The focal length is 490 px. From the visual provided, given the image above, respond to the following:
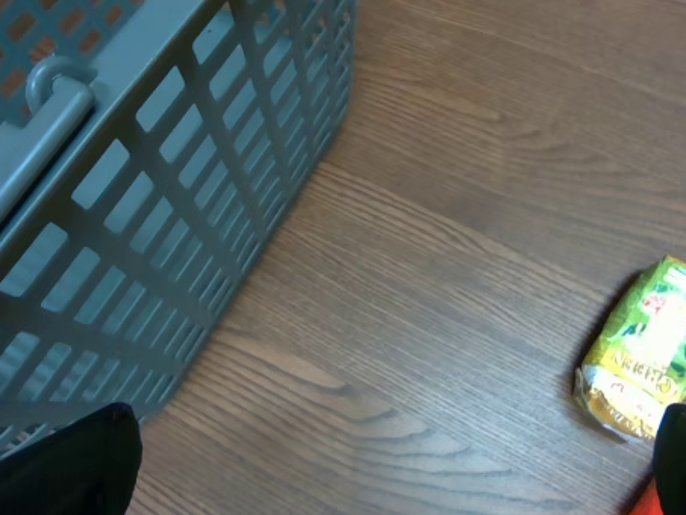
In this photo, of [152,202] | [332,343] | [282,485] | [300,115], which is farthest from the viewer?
[332,343]

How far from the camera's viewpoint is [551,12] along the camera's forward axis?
1.619ft

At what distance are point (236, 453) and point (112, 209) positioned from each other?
0.226 meters

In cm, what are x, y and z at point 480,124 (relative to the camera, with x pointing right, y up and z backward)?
(12.9, 12.4, -45.1)

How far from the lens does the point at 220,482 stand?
0.362 metres

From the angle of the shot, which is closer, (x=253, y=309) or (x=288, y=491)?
(x=288, y=491)

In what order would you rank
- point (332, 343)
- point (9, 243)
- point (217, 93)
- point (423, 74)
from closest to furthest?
1. point (9, 243)
2. point (217, 93)
3. point (332, 343)
4. point (423, 74)

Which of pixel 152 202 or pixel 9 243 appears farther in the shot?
pixel 152 202

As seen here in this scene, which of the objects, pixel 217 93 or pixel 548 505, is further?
pixel 548 505

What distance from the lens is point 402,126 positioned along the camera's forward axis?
17.97 inches

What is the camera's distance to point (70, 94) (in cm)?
14.4

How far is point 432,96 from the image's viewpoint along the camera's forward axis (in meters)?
0.466

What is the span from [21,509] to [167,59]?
143 millimetres

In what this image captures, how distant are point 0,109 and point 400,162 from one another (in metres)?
0.321

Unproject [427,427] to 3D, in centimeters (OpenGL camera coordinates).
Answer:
(6.4, -12.7, -36.1)

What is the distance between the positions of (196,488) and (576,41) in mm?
528

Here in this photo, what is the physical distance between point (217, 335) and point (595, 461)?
0.302 m

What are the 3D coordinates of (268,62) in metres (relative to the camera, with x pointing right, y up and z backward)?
(-0.038, 0.101, -0.259)

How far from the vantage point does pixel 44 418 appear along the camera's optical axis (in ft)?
0.776

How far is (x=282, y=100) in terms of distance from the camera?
292 mm

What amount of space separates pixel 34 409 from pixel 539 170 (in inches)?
15.72

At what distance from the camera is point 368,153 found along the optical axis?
1.471 ft

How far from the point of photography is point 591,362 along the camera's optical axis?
0.336 meters
